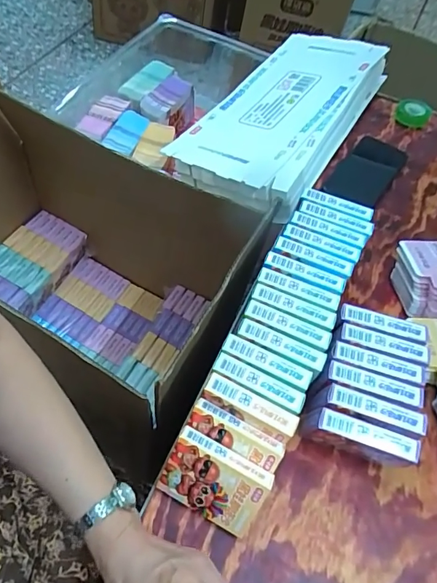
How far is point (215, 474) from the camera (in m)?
0.40
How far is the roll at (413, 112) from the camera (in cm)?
76.4
